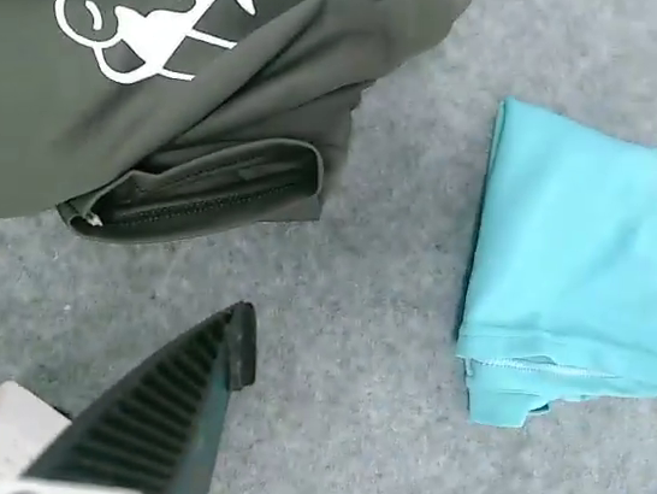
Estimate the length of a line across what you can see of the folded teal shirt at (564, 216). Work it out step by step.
Actual size ≈ 16.3 cm
Opposite edges: (564, 117), (564, 400)
Size in pixels = 400 - 117 = 283 px
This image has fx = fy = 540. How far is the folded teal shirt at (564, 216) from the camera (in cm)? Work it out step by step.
Distance from the camera = focal length · actual size / size in pixels = 540 · 16.3 / 283 = 31.1 cm
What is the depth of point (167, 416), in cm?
9.4
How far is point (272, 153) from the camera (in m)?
0.250
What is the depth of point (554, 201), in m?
0.310
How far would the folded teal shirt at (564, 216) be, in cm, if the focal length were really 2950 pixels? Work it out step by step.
Distance from the camera = focal length · actual size / size in pixels = 2950 · 16.3 / 283 = 169.9 cm
